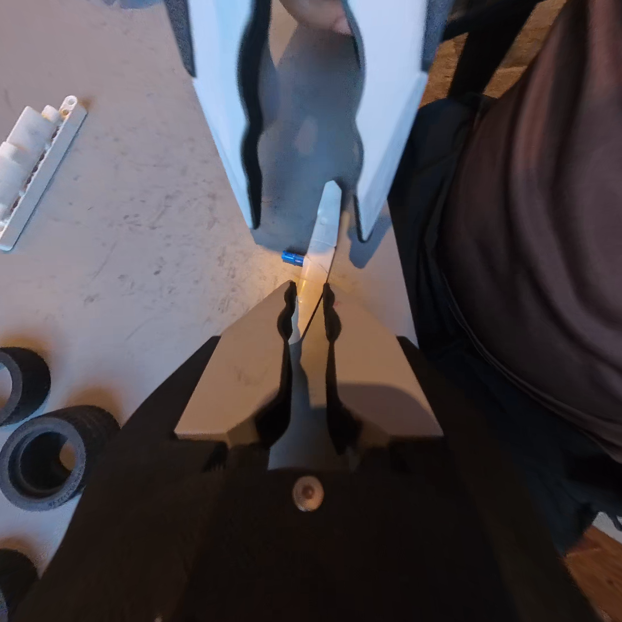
the spot at pixel (x=331, y=211) z-depth (centimetres): 15.5
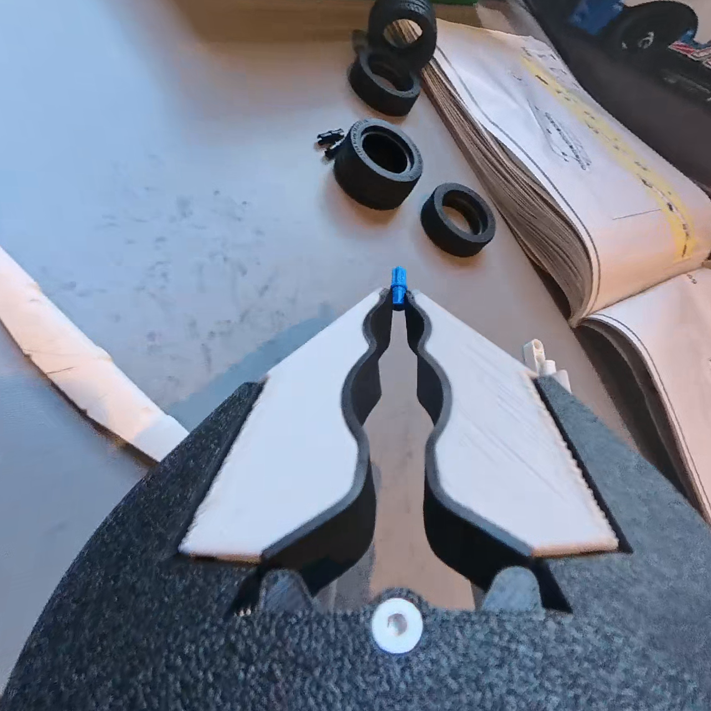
the spot at pixel (x=306, y=272) z-depth (centimetres): 20.4
